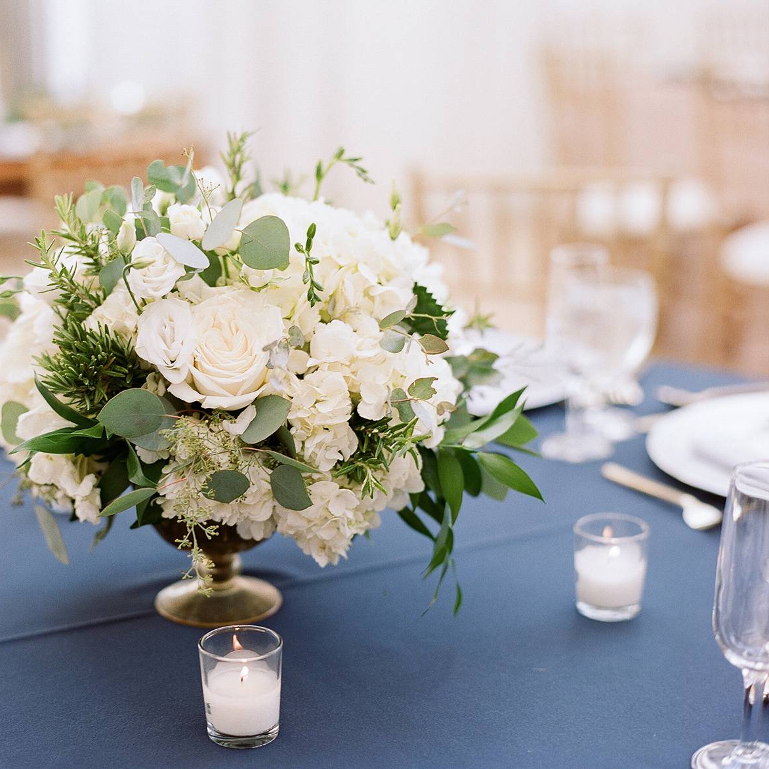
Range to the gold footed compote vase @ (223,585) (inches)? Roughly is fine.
Roughly 49 inches from the viewpoint.
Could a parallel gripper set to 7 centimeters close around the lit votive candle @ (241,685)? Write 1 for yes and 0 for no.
1
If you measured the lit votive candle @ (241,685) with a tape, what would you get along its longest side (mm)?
around 73 millimeters
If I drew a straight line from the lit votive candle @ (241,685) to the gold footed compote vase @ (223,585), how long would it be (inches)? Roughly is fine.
My estimate is 7 inches.
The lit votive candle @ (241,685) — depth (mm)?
Maybe 1087 millimeters.
